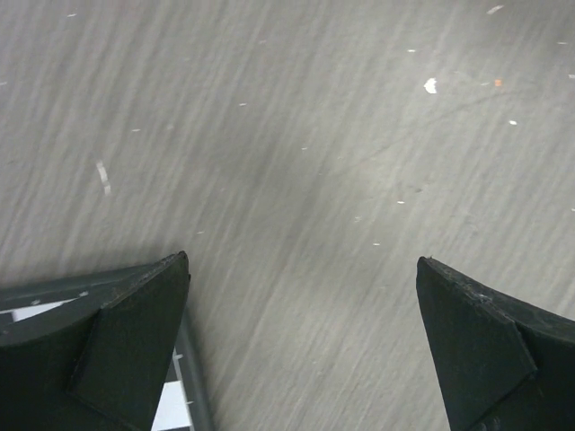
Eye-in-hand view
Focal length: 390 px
> Report the depth value at the point at (142, 355). Report lengths in centimetres.
approx. 11.0 centimetres
> What's the camera's distance to the point at (522, 171)? Report lengths in centimetres.
approx. 26.6 centimetres
> Depth check: is the point at (127, 105) in front of the point at (4, 399) from the camera's point of view? Reply YES or NO.
NO
> depth from camera for the point at (180, 130)
Report lengths in centimetres.
approx. 27.9 centimetres
> camera to the point at (365, 301) distance pls
Report lengths in centimetres.
approx. 28.4 centimetres
